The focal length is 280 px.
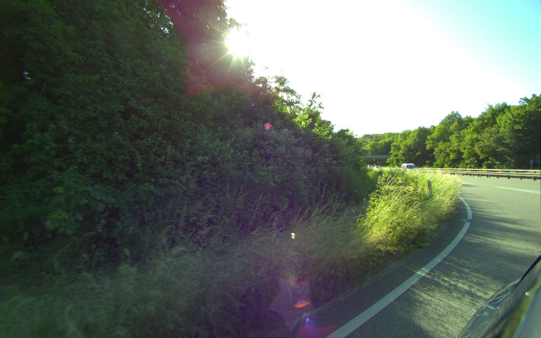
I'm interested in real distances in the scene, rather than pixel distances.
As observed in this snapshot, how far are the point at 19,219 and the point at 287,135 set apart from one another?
7987 millimetres

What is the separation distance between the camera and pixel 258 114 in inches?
474

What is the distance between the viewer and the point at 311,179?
9748 mm

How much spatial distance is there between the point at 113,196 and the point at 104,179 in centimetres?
40

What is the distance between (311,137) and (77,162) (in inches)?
358

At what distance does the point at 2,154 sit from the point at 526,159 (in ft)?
227

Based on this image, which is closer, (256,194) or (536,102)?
(256,194)

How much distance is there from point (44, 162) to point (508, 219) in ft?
38.3

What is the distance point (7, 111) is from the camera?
5414mm

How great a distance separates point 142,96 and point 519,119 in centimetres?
6721

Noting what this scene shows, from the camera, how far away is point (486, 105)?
66.0m

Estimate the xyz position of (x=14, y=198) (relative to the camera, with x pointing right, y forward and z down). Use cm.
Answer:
(-449, 498, 56)

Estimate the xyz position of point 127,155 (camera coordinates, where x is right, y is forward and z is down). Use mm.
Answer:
(-2830, 5685, -200)

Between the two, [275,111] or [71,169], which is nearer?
[71,169]

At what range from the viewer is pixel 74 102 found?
220 inches

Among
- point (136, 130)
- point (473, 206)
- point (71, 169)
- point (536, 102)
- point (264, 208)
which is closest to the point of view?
point (71, 169)

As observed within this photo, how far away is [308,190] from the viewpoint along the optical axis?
8566 millimetres

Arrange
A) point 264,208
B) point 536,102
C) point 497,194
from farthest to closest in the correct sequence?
point 536,102 → point 497,194 → point 264,208

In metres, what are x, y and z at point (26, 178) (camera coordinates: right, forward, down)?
(-4.59, 5.34, 0.24)

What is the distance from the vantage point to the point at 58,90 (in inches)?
218

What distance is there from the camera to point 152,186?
6192mm

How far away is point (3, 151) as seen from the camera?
17.0 feet

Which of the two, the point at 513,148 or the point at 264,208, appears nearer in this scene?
the point at 264,208
